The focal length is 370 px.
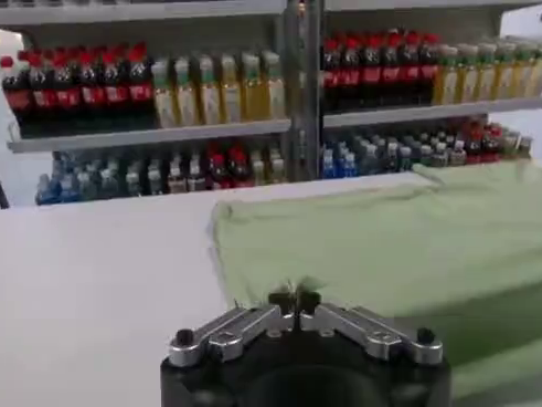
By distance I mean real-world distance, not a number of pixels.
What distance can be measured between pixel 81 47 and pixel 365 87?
3.324 feet

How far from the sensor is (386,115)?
4.157 ft

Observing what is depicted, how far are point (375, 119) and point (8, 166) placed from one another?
1.571 m

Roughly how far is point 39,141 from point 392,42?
1.187m

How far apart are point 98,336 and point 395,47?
1267 mm

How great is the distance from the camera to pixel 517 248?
372mm

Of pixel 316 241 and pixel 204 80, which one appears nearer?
pixel 316 241

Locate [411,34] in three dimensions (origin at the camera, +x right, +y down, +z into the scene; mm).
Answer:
(499, -598, 1295)

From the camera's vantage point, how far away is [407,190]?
508 millimetres

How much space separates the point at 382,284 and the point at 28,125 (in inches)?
48.14

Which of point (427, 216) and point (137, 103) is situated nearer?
point (427, 216)

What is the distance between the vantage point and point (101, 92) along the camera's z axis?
3.666 feet

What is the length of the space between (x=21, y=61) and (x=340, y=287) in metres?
1.260

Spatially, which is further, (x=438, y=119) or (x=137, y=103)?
(x=438, y=119)

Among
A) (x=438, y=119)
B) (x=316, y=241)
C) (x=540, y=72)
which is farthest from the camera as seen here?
(x=438, y=119)

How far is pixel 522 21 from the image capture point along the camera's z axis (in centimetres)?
173.6

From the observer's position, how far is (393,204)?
484mm

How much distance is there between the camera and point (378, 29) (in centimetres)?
145.5

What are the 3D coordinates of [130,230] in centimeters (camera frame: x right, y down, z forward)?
(-17.2, 3.3, 44.7)

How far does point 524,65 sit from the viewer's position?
1.302m

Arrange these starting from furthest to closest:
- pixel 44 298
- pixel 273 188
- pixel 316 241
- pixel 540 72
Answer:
1. pixel 540 72
2. pixel 273 188
3. pixel 316 241
4. pixel 44 298

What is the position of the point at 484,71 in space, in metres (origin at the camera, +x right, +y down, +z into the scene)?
(0.754, -0.466, 1.284)

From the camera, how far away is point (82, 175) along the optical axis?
119.9cm
